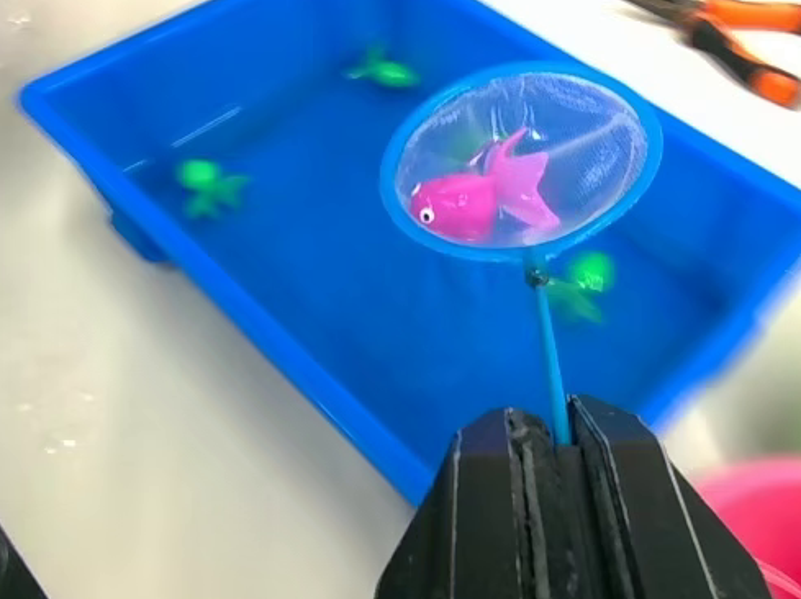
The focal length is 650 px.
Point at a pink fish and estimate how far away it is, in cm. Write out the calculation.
Pixel: (457, 207)
Opposite edges: (436, 232), (543, 175)
Span in pixels = sqrt((543 - 436)^2 + (232 - 175)^2) = 121 px
True span: about 3.3 cm
Distance from the camera = focal length * true span / span in pixels = 650 * 3.3 / 121 = 17.7 cm
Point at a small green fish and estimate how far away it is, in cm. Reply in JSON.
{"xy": [382, 71], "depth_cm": 37.0}
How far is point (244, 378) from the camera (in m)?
0.294
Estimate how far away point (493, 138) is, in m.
0.183
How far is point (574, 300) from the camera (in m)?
0.293
